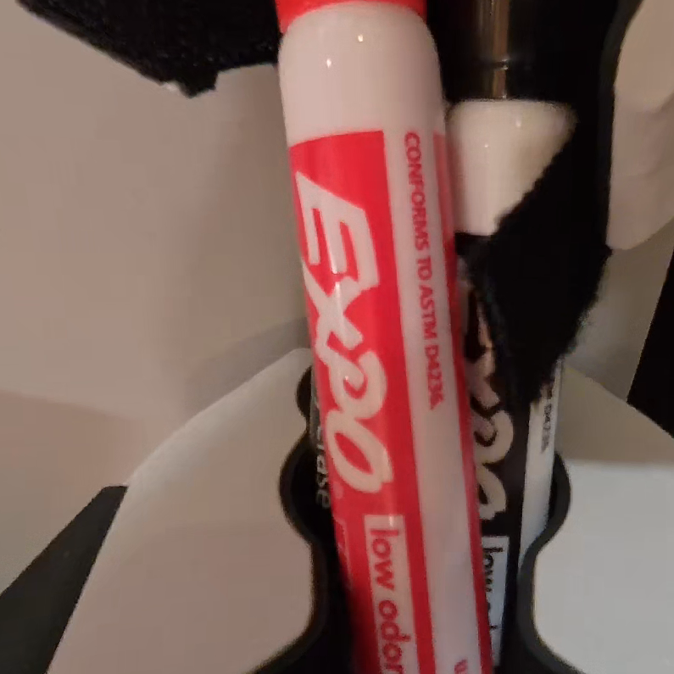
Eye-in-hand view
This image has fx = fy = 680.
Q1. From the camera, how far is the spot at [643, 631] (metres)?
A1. Roughly 0.067 metres.

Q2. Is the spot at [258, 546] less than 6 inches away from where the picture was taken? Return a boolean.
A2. True

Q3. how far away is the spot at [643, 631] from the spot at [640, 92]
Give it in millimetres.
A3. Roughly 54 millimetres.

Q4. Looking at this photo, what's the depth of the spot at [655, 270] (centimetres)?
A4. Roughly 14.0 centimetres.

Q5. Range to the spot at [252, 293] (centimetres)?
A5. Roughly 14.6 centimetres.

